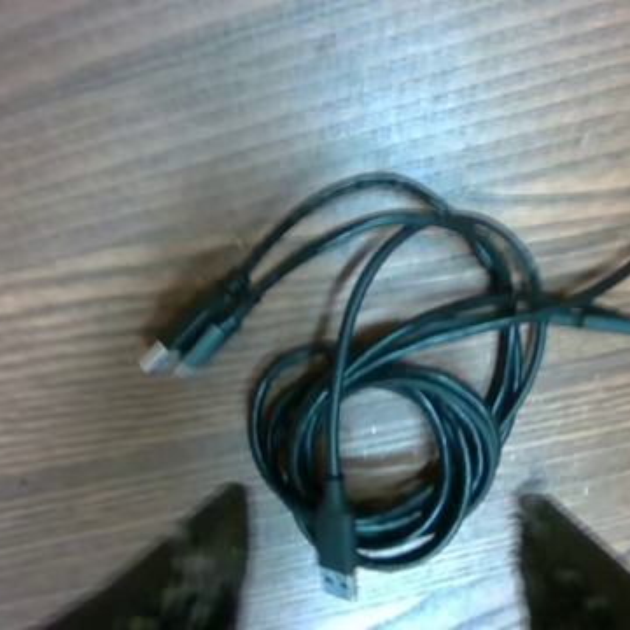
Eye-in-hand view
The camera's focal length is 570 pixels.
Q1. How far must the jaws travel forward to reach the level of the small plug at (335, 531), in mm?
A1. 77mm.

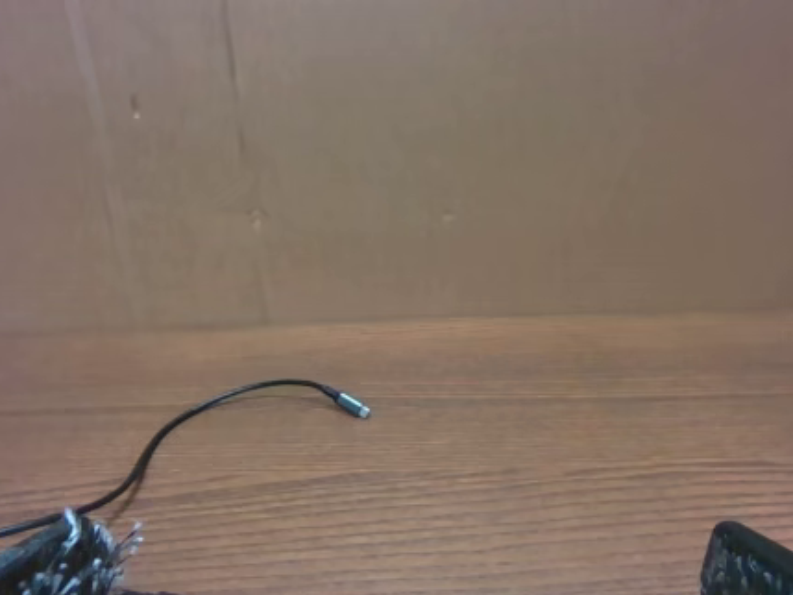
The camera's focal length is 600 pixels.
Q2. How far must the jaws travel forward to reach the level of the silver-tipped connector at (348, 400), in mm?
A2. 338mm.

